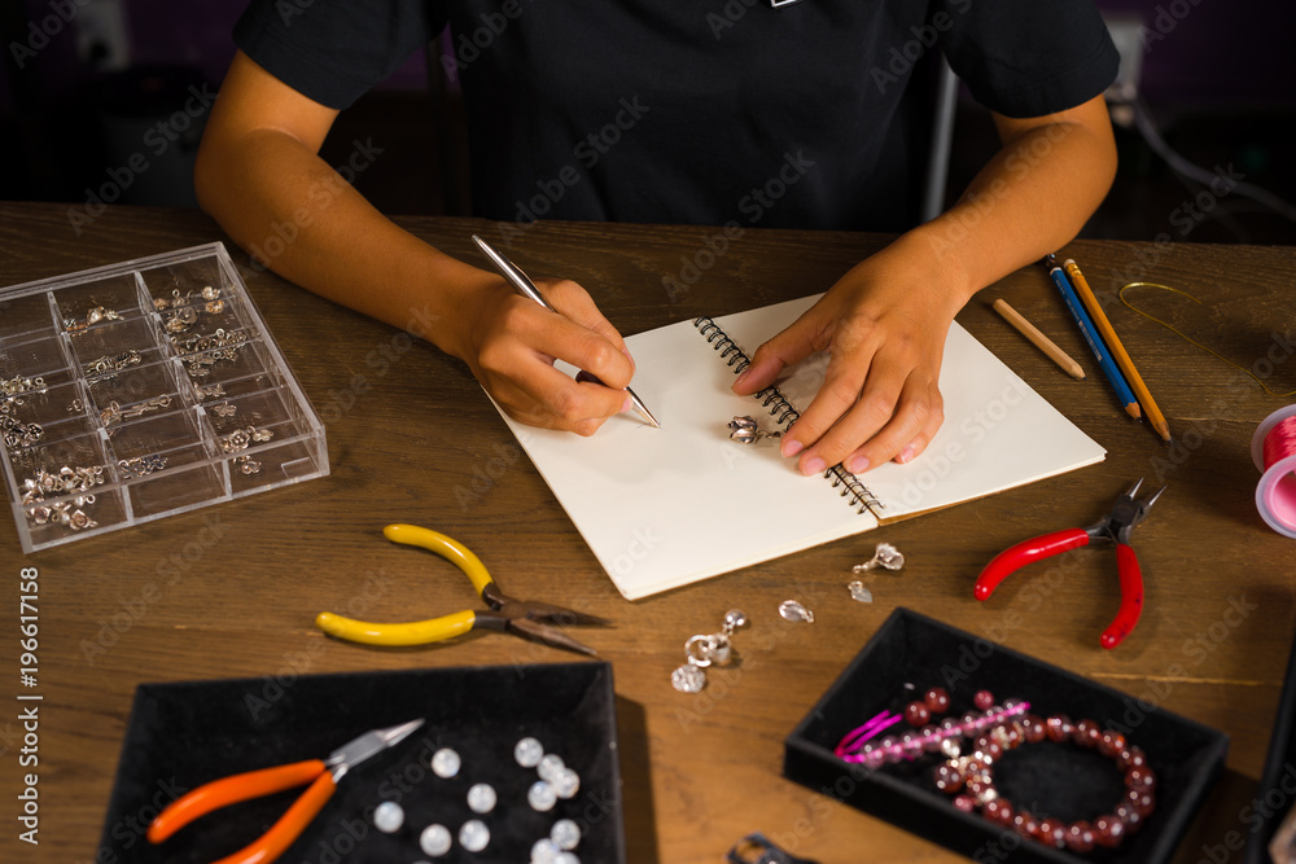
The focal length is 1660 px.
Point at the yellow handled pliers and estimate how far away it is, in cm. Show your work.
Position in the image: (468, 618)
Edge pixels: (320, 613), (605, 621)
Size in the image = √((605 − 320)² + (621 − 613)²) = 285 px
Actual size ≈ 13.1 cm
Depth = focal length × actual size ÷ size in the image = 1660 × 13.1 ÷ 285 = 76.3 cm
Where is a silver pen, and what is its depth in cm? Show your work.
Position in the image: (538, 297)
Edge pixels: (473, 235), (660, 424)
Size in the image = √((660 − 473)² + (424 − 235)²) = 266 px
Actual size ≈ 14.0 cm
Depth = focal length × actual size ÷ size in the image = 1660 × 14.0 ÷ 266 = 87.4 cm
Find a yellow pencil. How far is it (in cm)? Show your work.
Position in the image: (1117, 350)
Edge pixels: (1067, 259), (1169, 439)
Size in the image = √((1169 − 1067)² + (439 − 259)²) = 207 px
Actual size ≈ 11.4 cm
Depth = focal length × actual size ÷ size in the image = 1660 × 11.4 ÷ 207 = 91.4 cm
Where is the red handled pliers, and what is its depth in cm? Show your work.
Position in the image: (1076, 540)
Edge pixels: (977, 577), (1133, 552)
Size in the image = √((1133 − 977)² + (577 − 552)²) = 158 px
Actual size ≈ 7.5 cm
Depth = focal length × actual size ÷ size in the image = 1660 × 7.5 ÷ 158 = 78.8 cm
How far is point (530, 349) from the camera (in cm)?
85.4
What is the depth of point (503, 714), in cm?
73.4
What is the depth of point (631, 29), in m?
1.053
